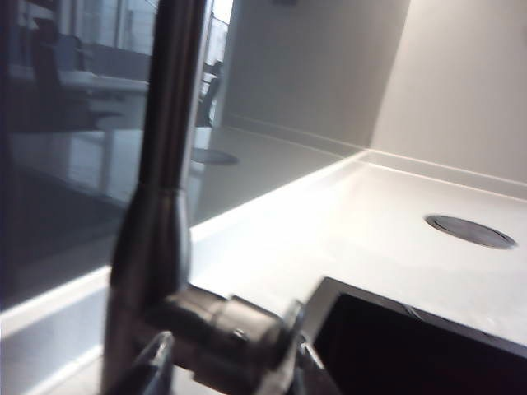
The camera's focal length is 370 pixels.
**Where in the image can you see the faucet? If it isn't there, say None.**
(160, 190)

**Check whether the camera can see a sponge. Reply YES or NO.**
NO

